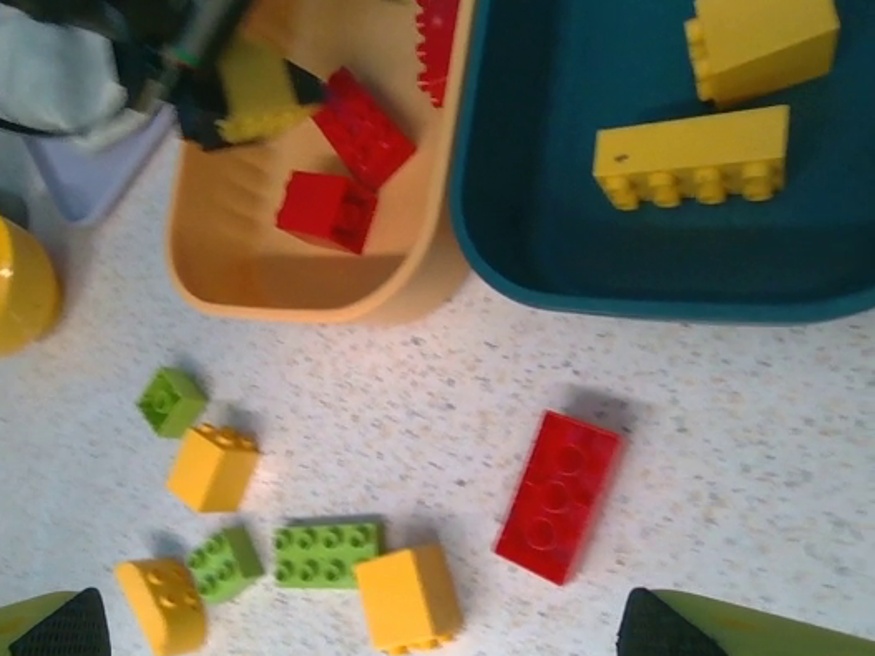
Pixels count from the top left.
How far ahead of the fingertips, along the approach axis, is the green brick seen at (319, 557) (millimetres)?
190

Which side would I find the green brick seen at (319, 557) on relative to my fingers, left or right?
left

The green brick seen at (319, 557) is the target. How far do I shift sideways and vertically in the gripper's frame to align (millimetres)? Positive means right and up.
-19, -155

